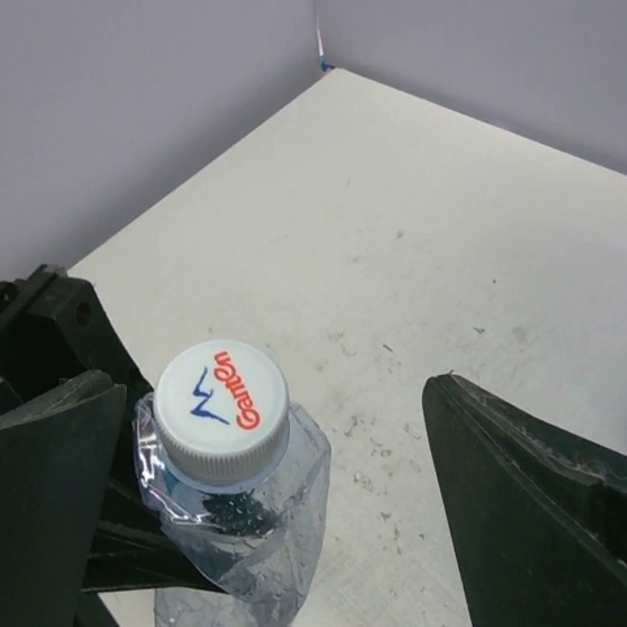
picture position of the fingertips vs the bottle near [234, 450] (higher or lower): higher
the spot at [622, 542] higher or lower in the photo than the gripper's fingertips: lower
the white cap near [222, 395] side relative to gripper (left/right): left
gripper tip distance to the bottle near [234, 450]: 0.031 m
